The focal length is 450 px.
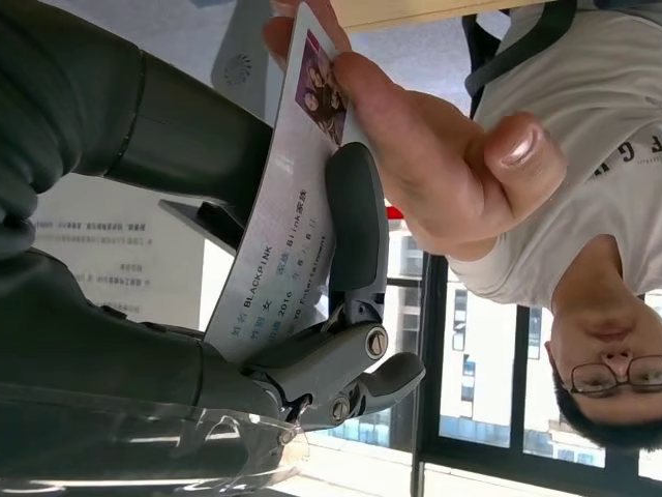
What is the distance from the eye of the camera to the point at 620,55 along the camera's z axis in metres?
0.54

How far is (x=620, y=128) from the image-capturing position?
1.775 ft

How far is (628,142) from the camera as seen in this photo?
0.54 metres

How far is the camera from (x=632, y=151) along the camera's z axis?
53.8cm

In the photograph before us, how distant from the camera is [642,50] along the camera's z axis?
53.6cm

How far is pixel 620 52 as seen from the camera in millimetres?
544

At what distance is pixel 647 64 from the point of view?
536mm
